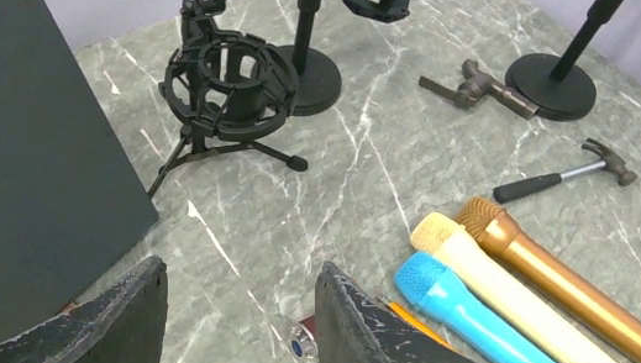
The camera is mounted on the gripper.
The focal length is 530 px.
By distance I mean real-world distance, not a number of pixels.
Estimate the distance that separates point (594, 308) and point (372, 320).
47.2 centimeters

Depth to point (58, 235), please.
39.6 centimeters

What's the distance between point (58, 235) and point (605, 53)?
76.7 centimeters

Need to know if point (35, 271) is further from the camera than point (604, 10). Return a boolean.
false

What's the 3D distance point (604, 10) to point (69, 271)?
60.3 centimeters

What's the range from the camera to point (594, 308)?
50.0 centimeters

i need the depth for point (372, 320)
10.0 centimeters

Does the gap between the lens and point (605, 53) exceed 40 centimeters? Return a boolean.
true

